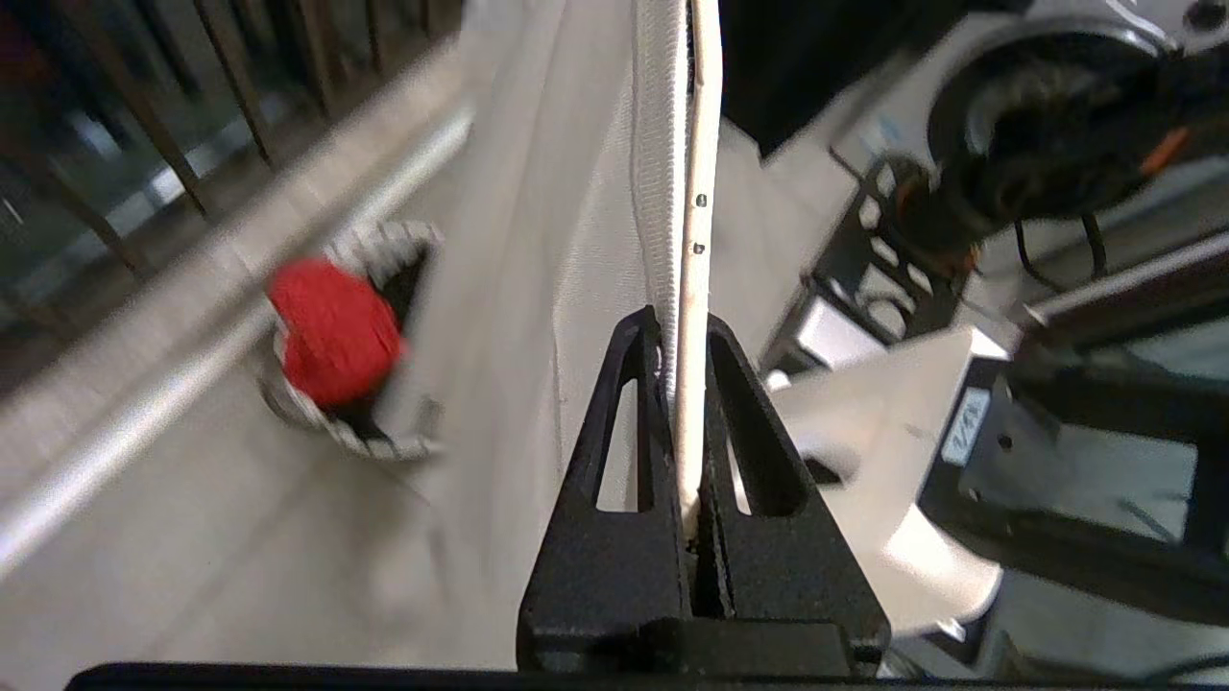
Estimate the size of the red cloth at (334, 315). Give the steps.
Real span ~ 21.3 cm
Edge pixels: (323, 260), (351, 400)
Span in the image = sqrt((351 - 323)**2 + (400 - 260)**2) = 143 px
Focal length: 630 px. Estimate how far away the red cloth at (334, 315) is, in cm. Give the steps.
Distance = focal length * real span / span in the image = 630 * 21.3 / 143 = 93.8 cm
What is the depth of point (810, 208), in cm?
166.7
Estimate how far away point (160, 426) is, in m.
1.041
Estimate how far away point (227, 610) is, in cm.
101.0
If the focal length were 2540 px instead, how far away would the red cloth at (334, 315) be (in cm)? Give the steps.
Distance = focal length * real span / span in the image = 2540 * 21.3 / 143 = 378.3 cm
